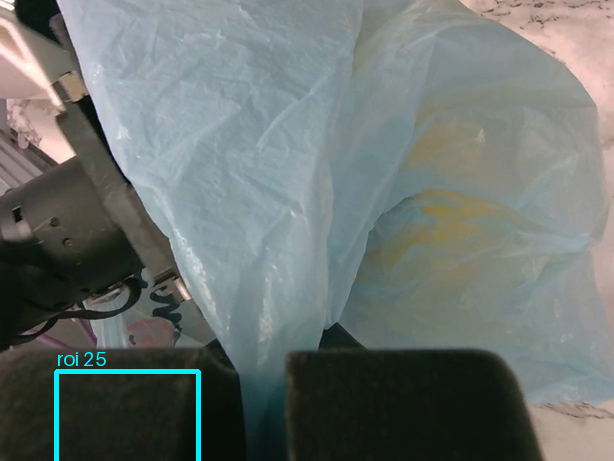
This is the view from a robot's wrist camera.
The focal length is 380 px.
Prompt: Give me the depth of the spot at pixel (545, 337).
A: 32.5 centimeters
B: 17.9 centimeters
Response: B

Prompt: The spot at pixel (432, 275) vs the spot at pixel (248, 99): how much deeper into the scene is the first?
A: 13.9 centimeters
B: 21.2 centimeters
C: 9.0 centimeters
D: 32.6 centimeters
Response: C

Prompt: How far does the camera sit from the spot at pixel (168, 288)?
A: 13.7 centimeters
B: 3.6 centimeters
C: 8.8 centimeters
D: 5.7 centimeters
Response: A

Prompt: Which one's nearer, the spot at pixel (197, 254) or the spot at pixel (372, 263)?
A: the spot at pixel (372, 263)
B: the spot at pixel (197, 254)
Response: B

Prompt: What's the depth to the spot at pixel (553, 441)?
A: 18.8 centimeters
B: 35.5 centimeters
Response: A

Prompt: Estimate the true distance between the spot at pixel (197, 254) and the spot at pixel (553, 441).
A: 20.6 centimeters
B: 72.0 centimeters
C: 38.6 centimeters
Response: A

